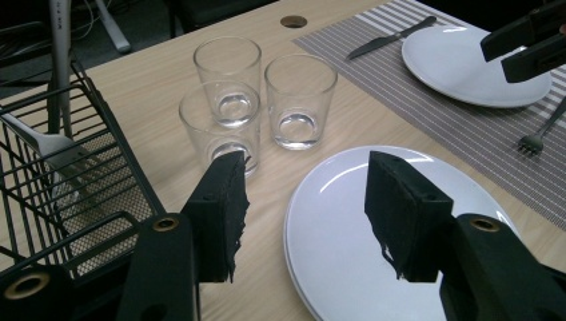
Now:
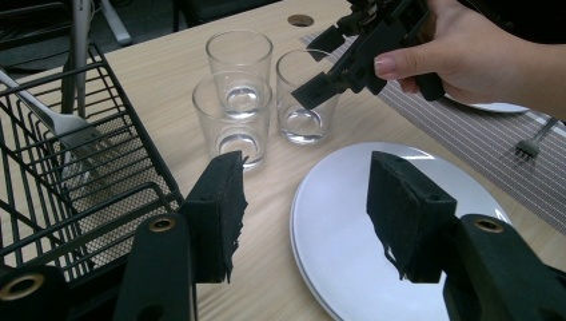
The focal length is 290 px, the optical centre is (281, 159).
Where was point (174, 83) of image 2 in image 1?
[166, 93]
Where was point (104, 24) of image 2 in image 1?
[103, 33]
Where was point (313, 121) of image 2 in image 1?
[307, 125]
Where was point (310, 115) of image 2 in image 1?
[304, 120]
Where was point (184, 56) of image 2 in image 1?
[176, 65]
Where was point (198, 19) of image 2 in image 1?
[193, 24]
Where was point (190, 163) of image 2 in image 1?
[182, 175]
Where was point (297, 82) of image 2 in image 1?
[286, 88]
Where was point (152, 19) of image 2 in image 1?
[151, 25]
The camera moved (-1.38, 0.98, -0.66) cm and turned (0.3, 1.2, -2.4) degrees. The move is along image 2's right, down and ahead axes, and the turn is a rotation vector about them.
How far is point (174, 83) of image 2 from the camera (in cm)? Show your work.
Match in image 1: (166, 93)
Lens distortion: small
With the camera's turn undone = (166, 93) rotated by (-0.3, -1.2, 2.4) degrees = (162, 89)
Parallax in x = 162 - 174 = -12 px
Pixels from centre = 162 - 281 = -119 px
Depth = (focal length * move right - pixels from centre * move ahead) / parallax = (290 * (-1.38) - (-119) * (-0.66)) / (-12) = (-400.2 - 78.54) / (-12) = -478.74 / (-12) = 39.9 cm
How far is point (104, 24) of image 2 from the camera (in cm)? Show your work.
Match in image 1: (103, 33)
Lens distortion: small
With the camera's turn undone = (103, 33) rotated by (-0.3, -1.2, 2.4) degrees = (100, 26)
Parallax in x = 100 - 104 = -4 px, too small to triangulate
Depth by eye: about 169.1 cm
